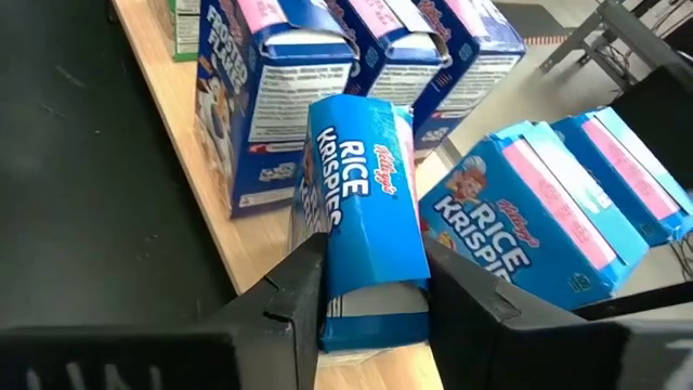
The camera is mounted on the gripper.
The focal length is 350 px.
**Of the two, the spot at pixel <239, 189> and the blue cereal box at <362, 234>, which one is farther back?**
The spot at pixel <239, 189>

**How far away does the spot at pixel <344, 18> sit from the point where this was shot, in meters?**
0.156 meters

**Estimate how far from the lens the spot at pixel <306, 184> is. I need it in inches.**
5.0 inches

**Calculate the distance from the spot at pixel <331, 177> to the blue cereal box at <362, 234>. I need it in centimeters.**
2.2 centimeters

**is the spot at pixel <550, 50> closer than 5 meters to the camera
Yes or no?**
Yes

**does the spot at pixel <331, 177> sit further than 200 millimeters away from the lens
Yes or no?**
No

